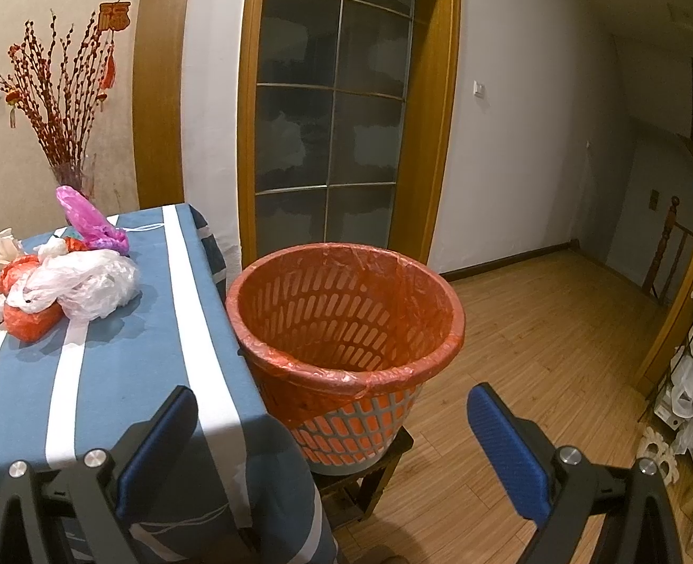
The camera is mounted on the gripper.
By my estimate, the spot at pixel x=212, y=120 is 928 mm from the camera.
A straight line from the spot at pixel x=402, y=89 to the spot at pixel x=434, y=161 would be 466 mm long.
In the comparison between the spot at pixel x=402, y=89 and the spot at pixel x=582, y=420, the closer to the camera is the spot at pixel x=582, y=420.
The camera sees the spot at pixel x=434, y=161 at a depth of 1530 mm.
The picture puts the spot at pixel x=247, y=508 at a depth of 242 mm.
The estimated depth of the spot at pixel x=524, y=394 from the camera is 1220 mm.
